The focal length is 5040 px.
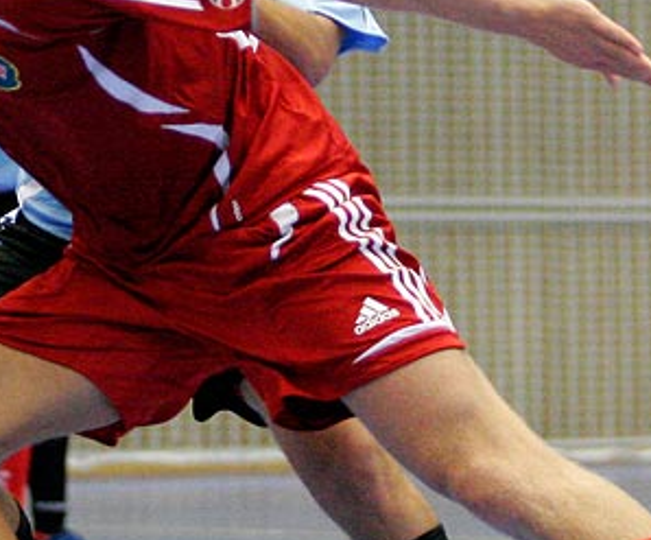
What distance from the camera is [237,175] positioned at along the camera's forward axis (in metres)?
6.94

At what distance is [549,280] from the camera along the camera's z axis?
32750 mm

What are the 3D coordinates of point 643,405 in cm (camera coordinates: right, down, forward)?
(202, 86, 3203)

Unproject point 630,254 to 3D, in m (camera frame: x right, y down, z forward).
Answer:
(1.97, -0.10, 32.67)

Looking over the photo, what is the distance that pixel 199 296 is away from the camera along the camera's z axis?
7.00 metres

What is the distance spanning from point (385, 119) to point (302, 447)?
24724 millimetres

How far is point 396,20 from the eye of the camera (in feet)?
106

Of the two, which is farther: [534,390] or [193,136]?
[534,390]

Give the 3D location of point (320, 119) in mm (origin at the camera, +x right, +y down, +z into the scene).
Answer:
(-8, -217, 7269)

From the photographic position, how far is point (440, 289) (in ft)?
103

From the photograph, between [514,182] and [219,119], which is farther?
[514,182]

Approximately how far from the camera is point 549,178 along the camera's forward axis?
32994 mm

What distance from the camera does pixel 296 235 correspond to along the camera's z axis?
6.92 metres

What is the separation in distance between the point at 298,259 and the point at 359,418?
0.24 m

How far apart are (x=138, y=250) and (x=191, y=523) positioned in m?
13.6

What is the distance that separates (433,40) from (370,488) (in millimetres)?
25103

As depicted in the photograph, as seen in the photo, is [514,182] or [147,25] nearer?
[147,25]

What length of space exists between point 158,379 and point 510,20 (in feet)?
3.54

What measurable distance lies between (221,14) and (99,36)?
218 mm

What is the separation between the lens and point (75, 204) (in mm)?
7020

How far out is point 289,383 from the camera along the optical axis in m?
6.85
